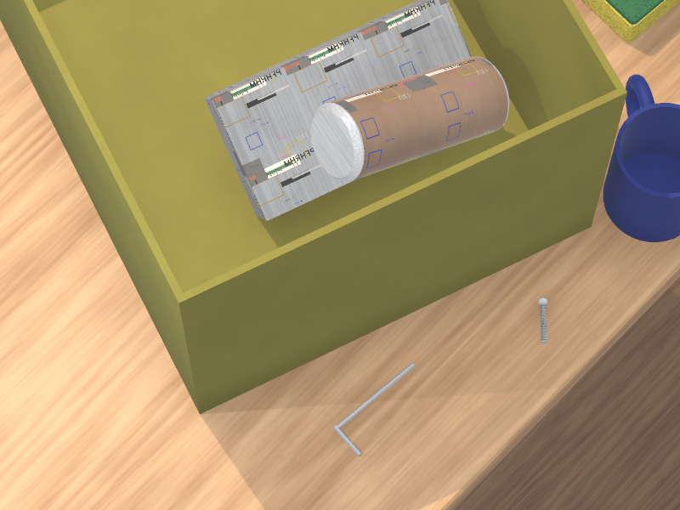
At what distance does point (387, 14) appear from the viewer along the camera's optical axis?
66.48 inches

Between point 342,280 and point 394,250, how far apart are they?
0.125 ft

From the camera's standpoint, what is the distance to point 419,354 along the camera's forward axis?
5.249 feet

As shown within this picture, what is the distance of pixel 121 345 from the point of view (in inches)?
63.08

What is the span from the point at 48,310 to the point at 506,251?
1.031 ft

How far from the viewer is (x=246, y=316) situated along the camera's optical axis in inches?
57.35

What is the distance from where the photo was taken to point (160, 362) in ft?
5.24

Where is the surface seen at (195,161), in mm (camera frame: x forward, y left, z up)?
(1648, 100, 65)

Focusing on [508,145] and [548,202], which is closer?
[508,145]

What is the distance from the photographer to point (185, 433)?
62.21 inches

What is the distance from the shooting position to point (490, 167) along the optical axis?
4.688 ft

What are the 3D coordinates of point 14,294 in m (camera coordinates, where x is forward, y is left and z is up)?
(1.615, 0.222, -0.027)

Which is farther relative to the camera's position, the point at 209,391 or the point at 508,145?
the point at 209,391

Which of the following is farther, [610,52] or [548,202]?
[610,52]

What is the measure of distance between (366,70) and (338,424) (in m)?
0.24

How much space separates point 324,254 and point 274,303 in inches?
2.17

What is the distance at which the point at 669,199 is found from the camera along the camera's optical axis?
5.106ft
